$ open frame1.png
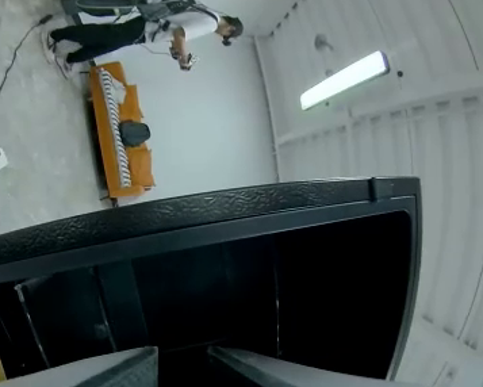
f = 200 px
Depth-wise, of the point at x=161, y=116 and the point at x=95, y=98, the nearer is the point at x=95, y=98.
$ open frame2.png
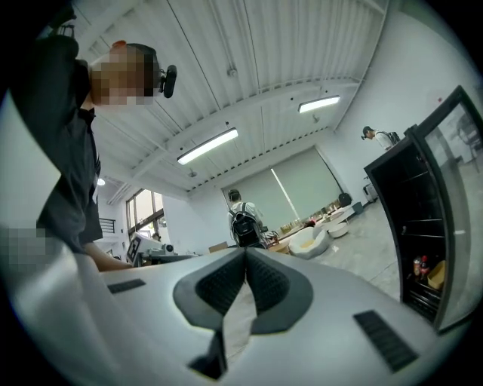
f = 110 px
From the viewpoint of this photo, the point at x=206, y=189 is 3.5 m away.
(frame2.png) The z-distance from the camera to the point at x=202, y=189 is 3.5 m.
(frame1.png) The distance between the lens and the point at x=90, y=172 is 1.8 m.
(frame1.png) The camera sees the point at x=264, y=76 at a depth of 3.4 m.
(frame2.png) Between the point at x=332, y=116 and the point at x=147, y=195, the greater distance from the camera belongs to the point at x=147, y=195.
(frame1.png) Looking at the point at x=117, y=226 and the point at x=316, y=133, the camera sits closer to the point at x=117, y=226.
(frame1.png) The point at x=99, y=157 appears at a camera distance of 2.3 m.
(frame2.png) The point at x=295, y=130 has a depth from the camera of 2.8 m.
